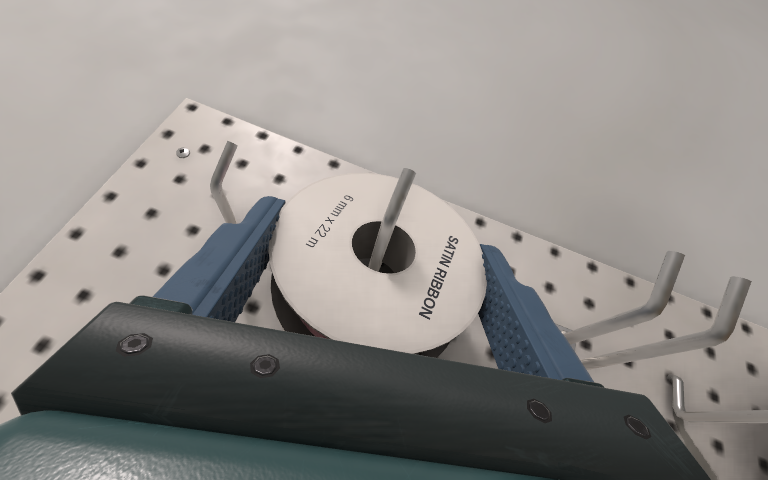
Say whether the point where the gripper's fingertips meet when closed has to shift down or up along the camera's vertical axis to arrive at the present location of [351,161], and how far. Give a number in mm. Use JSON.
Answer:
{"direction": "up", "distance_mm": 59}

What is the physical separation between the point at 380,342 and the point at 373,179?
81 millimetres

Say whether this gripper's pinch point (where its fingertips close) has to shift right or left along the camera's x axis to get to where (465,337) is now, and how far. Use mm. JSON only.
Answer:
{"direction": "right", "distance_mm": 46}

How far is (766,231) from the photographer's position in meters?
0.279

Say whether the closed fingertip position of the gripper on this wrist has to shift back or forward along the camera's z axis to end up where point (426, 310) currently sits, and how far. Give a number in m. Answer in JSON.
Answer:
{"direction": "back", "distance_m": 0.030}

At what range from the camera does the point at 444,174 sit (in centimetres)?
25.7

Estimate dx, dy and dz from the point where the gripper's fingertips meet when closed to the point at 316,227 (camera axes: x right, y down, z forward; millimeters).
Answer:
(-26, -5, -18)

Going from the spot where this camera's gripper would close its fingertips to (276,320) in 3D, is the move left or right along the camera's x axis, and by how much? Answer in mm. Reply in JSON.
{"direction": "left", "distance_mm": 54}

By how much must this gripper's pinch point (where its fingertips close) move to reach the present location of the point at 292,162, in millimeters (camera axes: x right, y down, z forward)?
(-57, -50, 61)

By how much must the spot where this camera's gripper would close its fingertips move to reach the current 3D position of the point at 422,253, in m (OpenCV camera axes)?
(0.017, 0.005, -0.013)

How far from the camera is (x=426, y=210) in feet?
0.513

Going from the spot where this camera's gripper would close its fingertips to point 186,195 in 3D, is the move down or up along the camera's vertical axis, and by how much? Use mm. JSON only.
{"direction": "up", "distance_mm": 26}

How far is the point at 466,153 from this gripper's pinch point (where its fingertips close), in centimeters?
15.1

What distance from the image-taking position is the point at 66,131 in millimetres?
227

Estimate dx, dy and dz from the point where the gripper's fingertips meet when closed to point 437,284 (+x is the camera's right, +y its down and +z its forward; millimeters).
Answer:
(22, 17, -22)

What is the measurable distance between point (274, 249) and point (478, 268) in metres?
0.083

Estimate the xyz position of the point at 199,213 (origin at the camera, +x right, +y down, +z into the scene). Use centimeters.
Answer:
(-10.5, -1.5, 19.0)

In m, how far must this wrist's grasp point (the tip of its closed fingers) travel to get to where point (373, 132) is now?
0.141

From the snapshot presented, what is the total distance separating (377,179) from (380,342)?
8.2 cm

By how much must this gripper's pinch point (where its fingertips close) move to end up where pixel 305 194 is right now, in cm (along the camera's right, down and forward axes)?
(-3.3, -2.0, -0.8)
